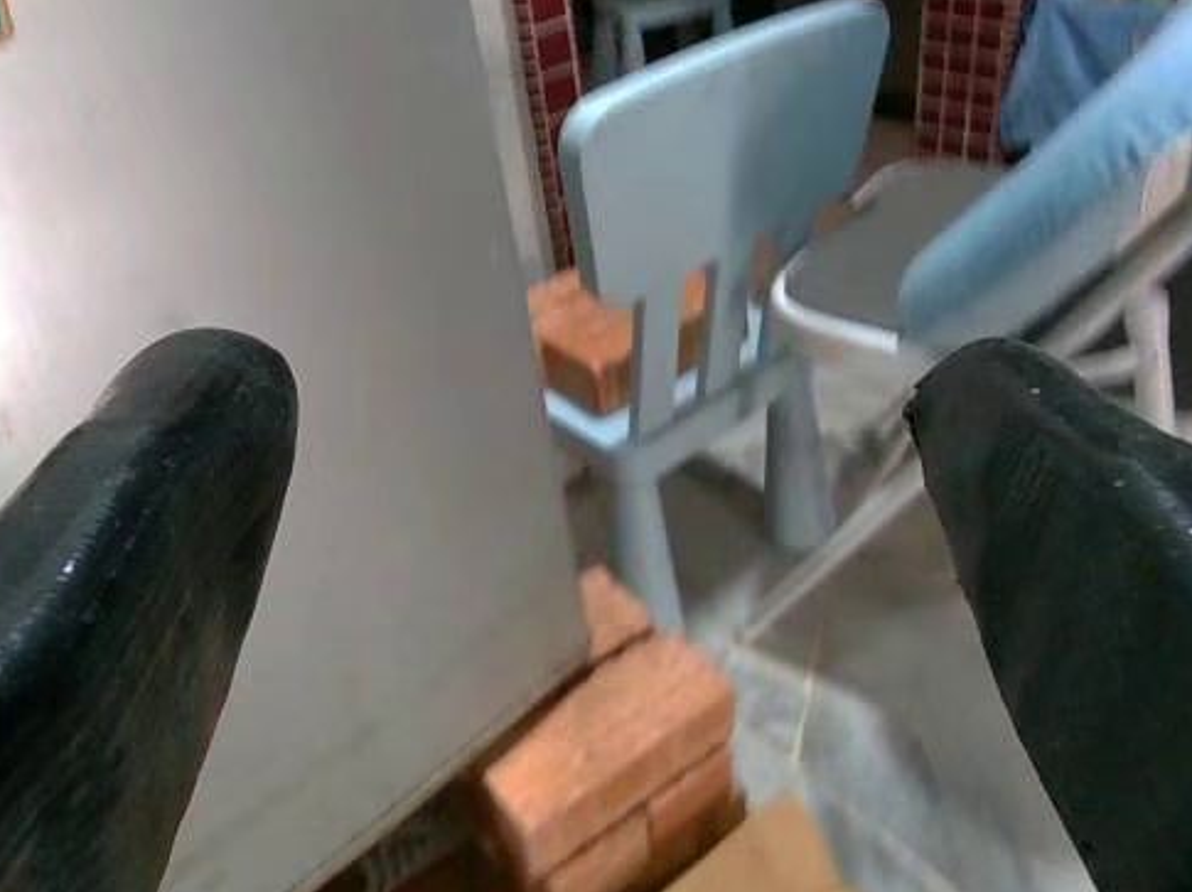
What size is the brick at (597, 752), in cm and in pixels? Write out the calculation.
Real size ≈ 21.7 cm
Edges: (499, 826), (714, 666)
Apparent size = √((714 - 499)² + (826 - 666)²) = 268 px
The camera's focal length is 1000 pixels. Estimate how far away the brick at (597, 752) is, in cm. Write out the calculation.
Distance from the camera = focal length · real size / apparent size = 1000 · 21.7 / 268 = 81.0 cm
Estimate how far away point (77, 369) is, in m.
0.479
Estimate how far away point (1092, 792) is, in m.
0.075
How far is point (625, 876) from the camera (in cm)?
82.6
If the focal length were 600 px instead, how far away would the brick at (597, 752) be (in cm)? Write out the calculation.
Distance from the camera = focal length · real size / apparent size = 600 · 21.7 / 268 = 48.6 cm
